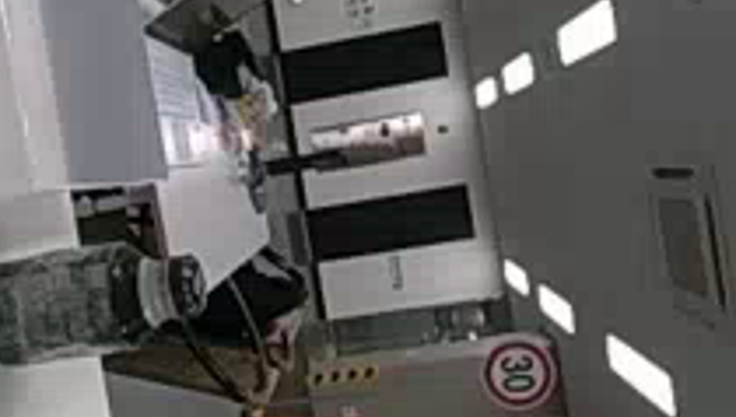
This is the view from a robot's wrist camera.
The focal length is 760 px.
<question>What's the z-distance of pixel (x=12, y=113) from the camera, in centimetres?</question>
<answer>Roughly 35.2 cm.</answer>
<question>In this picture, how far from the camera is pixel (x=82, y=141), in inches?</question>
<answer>Maybe 23.5 in.</answer>
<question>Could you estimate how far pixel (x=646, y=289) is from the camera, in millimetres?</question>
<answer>5266 mm.</answer>
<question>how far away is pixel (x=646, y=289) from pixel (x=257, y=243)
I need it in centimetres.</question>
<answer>~373.1 cm</answer>
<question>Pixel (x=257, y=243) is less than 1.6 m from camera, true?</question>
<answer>No</answer>
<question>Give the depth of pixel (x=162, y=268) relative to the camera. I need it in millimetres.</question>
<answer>It's roughly 457 mm from the lens.</answer>
